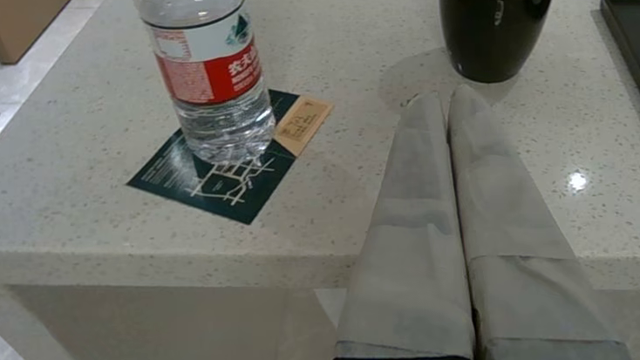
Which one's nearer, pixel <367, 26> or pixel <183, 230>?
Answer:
Pixel <183, 230>.
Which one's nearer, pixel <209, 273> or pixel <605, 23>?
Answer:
Pixel <209, 273>.
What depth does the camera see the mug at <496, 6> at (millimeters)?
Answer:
389mm.
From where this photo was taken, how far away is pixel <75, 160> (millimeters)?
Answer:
428mm.
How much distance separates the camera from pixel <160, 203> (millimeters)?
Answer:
394mm.
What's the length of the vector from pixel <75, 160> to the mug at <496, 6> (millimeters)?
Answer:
320mm.
